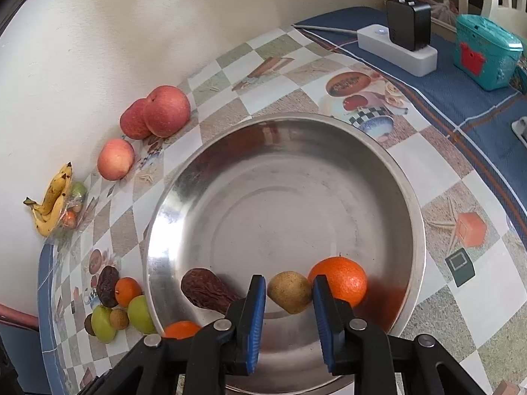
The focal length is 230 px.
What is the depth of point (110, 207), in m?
0.303
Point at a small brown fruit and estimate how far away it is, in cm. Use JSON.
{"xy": [290, 291], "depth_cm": 12.3}
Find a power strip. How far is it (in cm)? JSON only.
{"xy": [396, 50], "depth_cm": 20.6}
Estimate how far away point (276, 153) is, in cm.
21.7
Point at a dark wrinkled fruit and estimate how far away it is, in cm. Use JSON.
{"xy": [207, 289], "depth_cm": 16.9}
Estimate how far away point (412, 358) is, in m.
0.063
